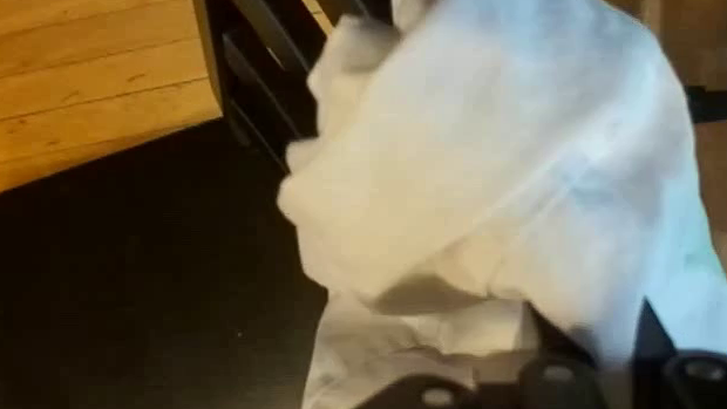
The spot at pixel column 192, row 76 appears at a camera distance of 132cm.
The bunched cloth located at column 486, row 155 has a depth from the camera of 15cm.
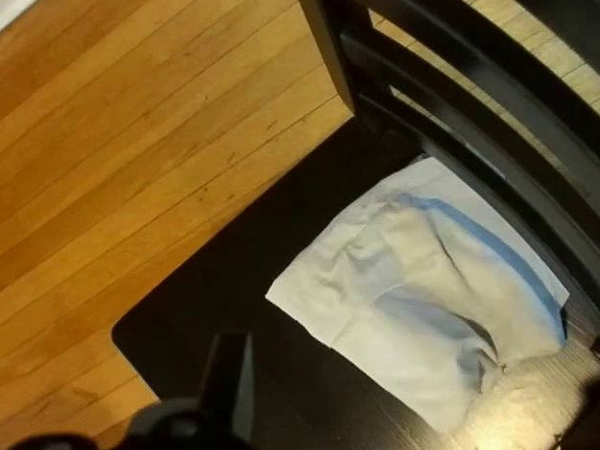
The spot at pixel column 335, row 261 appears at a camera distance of 77cm.
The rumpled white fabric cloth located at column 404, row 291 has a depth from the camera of 74cm.
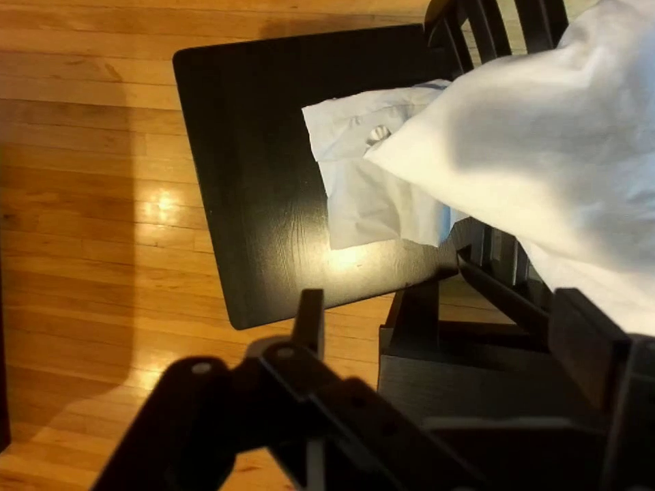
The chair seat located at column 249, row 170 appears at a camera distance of 87cm.
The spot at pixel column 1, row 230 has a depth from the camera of 156cm.
